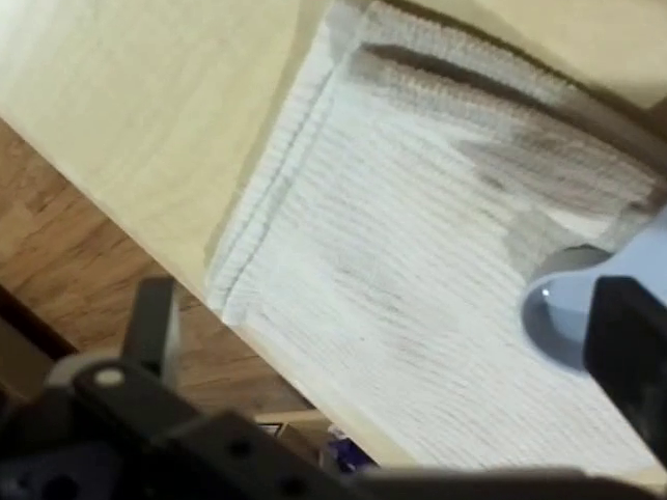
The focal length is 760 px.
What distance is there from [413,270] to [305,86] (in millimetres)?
82

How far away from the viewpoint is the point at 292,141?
0.270 m

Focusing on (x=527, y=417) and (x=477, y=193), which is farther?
(x=527, y=417)

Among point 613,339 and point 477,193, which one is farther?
point 477,193

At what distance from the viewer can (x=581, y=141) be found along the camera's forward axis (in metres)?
0.208

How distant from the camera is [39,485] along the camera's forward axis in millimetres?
109

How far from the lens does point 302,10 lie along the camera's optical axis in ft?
0.780

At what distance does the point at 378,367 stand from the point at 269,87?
139 millimetres

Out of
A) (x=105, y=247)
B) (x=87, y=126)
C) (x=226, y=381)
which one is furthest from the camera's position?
(x=226, y=381)

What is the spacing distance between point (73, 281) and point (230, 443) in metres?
2.979

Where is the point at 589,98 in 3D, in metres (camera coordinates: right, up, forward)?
(0.068, 0.041, 0.212)

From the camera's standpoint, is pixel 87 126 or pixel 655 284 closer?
pixel 655 284

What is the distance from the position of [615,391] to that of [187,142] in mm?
210

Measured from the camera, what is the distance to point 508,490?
99mm

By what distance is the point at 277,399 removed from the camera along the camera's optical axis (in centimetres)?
271.0

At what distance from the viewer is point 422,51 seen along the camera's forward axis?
21.2 cm

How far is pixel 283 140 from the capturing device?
0.272 m

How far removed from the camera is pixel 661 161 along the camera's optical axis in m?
0.212

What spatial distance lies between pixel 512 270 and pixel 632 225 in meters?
0.049

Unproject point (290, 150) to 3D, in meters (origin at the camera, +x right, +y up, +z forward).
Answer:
(-0.016, 0.036, 0.272)

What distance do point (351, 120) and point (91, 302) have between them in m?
2.878

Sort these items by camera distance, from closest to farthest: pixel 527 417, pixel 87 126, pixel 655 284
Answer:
pixel 655 284 → pixel 527 417 → pixel 87 126

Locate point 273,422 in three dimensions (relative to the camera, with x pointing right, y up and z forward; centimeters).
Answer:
(-20.0, -56.3, 248.8)
